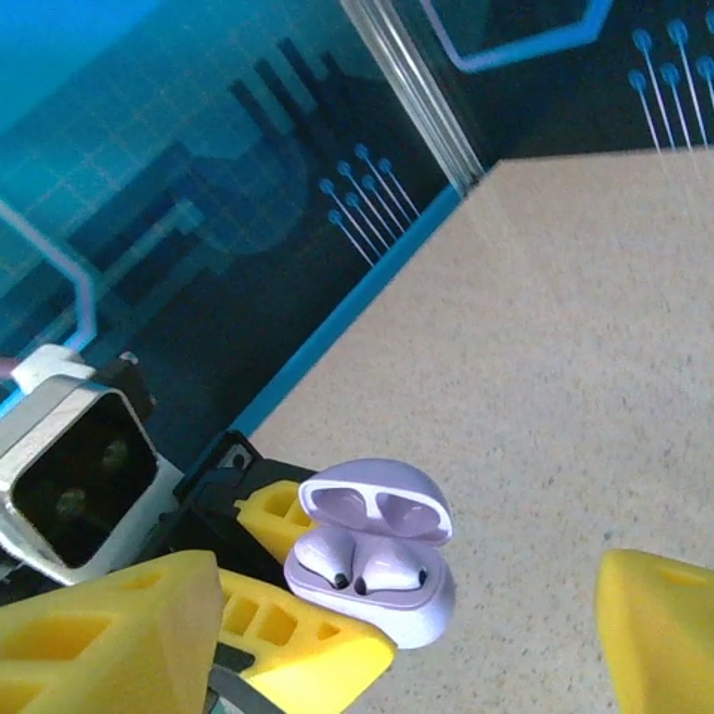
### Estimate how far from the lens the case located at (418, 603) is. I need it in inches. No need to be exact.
6 in

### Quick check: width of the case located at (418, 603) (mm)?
40 mm

